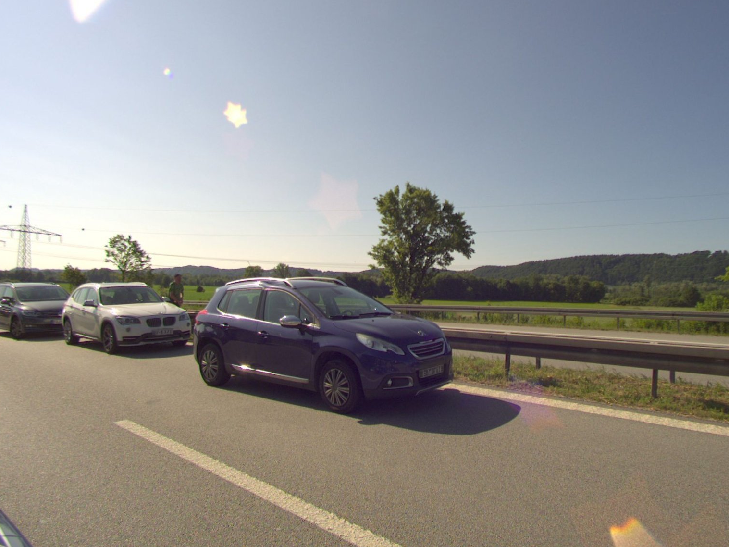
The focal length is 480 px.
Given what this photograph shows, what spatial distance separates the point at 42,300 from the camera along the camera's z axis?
52.3 ft

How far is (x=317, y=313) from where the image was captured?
575 cm

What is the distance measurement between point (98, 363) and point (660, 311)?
17.6 m

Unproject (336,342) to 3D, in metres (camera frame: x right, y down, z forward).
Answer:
(-0.31, 0.76, 5.39)

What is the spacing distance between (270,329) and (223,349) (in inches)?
42.3

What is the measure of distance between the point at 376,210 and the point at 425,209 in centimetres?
399

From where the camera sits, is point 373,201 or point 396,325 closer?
point 396,325

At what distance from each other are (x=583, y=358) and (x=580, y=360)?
2.3 inches

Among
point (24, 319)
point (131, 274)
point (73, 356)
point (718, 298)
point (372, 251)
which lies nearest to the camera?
point (73, 356)

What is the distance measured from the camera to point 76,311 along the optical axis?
11.9 metres

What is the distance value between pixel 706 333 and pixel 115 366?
17803 millimetres

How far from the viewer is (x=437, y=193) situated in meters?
30.9

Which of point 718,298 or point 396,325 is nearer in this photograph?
point 396,325

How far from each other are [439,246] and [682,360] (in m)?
23.2

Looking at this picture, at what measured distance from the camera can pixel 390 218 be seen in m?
30.4

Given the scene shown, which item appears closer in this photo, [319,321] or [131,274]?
[319,321]

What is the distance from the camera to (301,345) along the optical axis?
19.0 ft

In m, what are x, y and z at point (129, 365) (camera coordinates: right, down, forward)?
(-4.40, 1.67, 9.04)

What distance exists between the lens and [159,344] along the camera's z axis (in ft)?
34.7

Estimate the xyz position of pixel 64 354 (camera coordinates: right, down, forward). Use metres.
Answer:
(-6.72, 1.76, 10.82)

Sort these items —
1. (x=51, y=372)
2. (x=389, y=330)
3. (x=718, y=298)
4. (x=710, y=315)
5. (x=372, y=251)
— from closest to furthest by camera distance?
(x=389, y=330)
(x=51, y=372)
(x=710, y=315)
(x=718, y=298)
(x=372, y=251)

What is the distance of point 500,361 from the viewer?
9061 millimetres

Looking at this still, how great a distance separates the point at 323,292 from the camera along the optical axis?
724 cm
